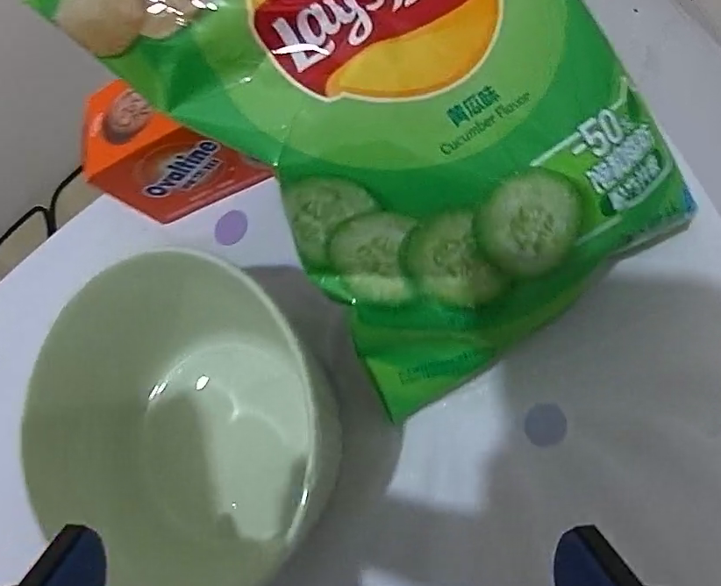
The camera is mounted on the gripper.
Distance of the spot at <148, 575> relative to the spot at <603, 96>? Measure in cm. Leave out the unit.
20.2
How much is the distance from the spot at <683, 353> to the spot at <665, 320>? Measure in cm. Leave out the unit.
1.3
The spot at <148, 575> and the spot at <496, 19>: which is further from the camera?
spot at <148, 575>
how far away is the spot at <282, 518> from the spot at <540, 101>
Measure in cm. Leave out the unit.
16.6
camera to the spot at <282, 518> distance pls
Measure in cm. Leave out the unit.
19.0
